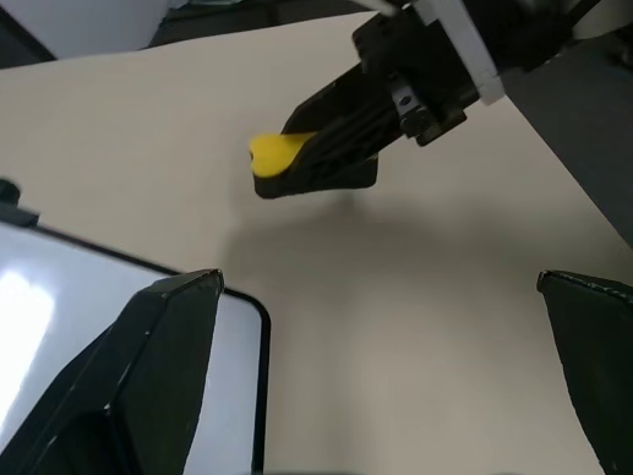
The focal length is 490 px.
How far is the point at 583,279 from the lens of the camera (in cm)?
8.7

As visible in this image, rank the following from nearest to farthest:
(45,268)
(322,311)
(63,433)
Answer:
(63,433), (45,268), (322,311)

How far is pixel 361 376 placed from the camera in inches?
8.50

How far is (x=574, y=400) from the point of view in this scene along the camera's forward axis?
86 millimetres

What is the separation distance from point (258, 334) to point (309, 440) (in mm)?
50

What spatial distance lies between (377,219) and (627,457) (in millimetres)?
223

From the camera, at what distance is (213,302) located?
4.02 inches

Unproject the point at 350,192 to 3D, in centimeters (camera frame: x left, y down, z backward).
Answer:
(-2.2, -2.8, -30.9)

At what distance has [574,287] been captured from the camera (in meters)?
0.09

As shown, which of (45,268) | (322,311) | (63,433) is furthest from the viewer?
(322,311)

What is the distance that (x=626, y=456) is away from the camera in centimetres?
7.1

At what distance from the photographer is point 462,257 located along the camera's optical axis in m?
0.26

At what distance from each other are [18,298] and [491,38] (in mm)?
218

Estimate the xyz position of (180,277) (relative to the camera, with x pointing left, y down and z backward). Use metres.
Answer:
(0.026, 0.008, -0.096)

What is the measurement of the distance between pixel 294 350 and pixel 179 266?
3.65 inches

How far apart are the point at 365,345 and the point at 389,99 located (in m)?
0.12

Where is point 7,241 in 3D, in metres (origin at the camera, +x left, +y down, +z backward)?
(0.120, 0.002, -0.193)

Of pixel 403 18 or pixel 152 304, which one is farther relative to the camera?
pixel 403 18

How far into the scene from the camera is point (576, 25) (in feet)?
0.67

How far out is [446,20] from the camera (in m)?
0.20

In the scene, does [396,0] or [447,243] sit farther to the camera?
[447,243]

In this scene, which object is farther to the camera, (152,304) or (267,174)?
(267,174)

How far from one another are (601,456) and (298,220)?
231 mm
